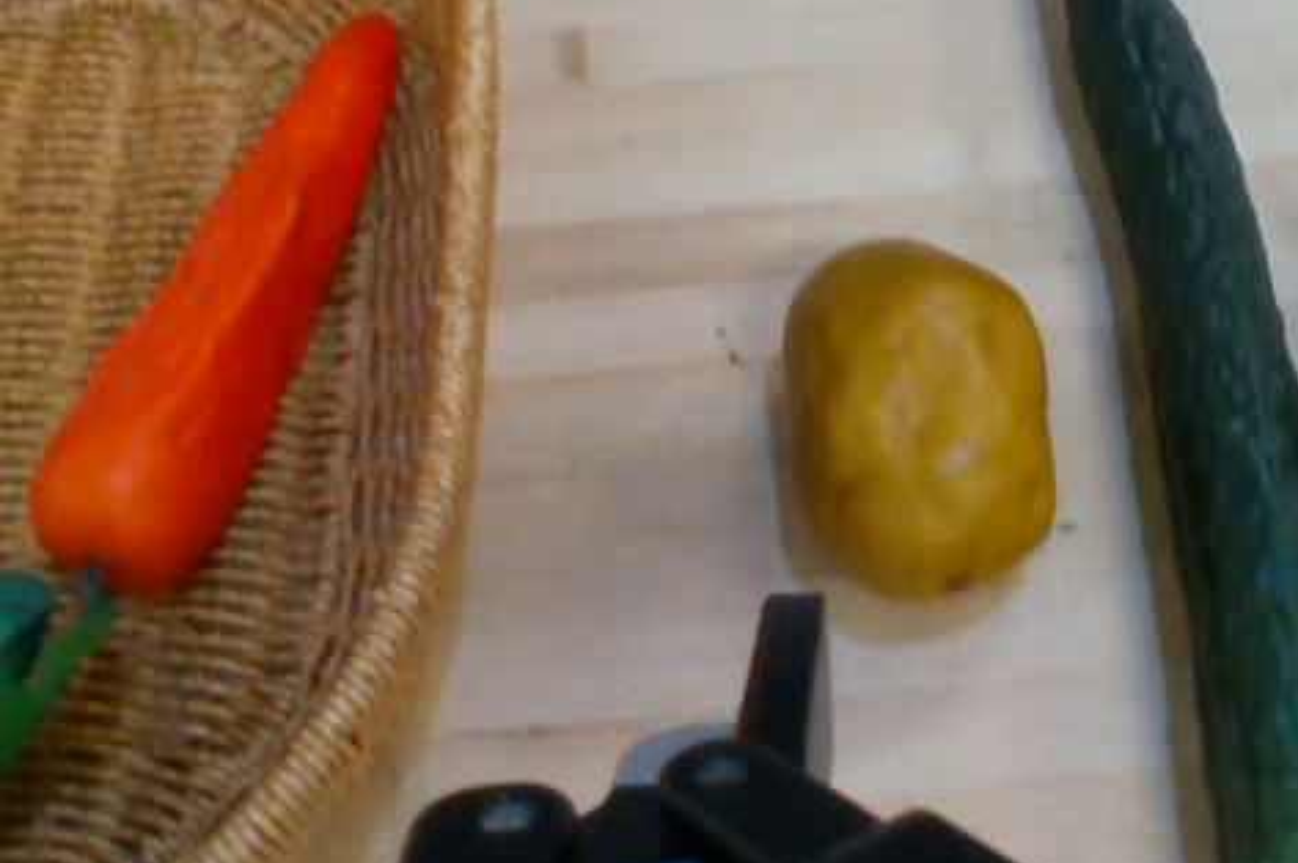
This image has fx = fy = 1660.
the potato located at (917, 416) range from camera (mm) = 369
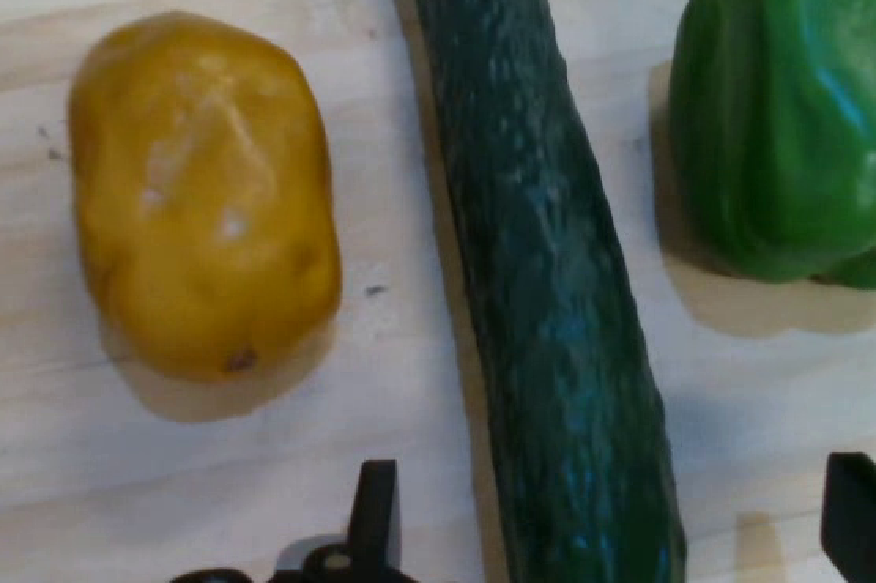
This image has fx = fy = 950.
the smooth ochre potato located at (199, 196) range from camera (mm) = 200
